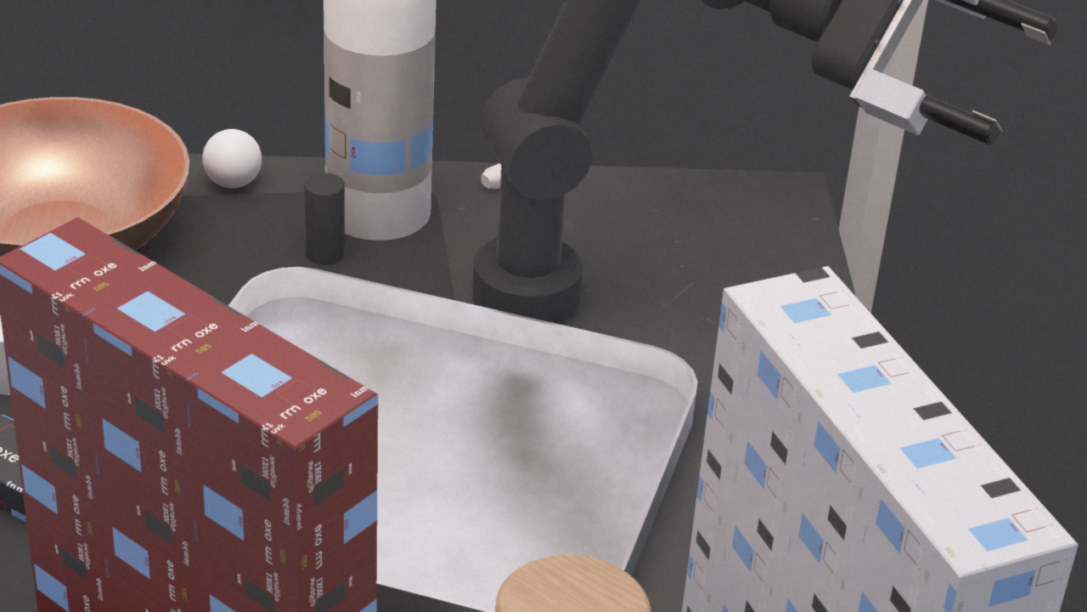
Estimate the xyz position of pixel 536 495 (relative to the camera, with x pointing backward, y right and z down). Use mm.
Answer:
(-1257, -4, 115)

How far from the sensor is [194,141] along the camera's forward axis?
3.289 meters

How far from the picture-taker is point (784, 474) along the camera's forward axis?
3.014 ft

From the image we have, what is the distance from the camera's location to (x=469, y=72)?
351.0cm

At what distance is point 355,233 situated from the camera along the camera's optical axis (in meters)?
1.471

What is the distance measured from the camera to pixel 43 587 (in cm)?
108.9

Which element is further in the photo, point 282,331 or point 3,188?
point 3,188

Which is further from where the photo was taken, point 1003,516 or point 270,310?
point 270,310

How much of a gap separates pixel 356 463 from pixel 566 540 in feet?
1.091

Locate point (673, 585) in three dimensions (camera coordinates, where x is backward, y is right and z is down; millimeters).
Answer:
(-1206, 76, 163)

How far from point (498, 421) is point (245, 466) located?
1.377 ft

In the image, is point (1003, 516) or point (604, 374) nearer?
point (1003, 516)

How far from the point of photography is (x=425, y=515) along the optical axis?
1.237 metres

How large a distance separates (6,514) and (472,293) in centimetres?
35.8

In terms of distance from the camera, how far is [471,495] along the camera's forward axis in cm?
125.3

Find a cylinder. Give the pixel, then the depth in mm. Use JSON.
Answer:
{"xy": [324, 218], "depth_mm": 1420}

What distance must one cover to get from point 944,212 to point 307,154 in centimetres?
100.7

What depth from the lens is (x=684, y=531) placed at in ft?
4.079
